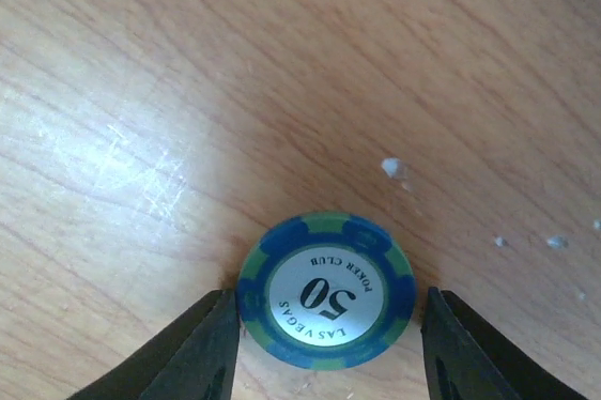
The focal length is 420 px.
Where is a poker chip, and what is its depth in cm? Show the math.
Pixel: (326, 287)
Opposite edges: (267, 350), (385, 232)
Size in the image = √((385 - 267)² + (350 - 232)²) = 167 px
True size ≈ 3.9 cm
Depth = focal length × true size / size in the image = 420 × 3.9 / 167 = 9.8 cm
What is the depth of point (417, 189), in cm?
9.0
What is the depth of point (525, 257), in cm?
9.5
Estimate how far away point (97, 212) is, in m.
0.09
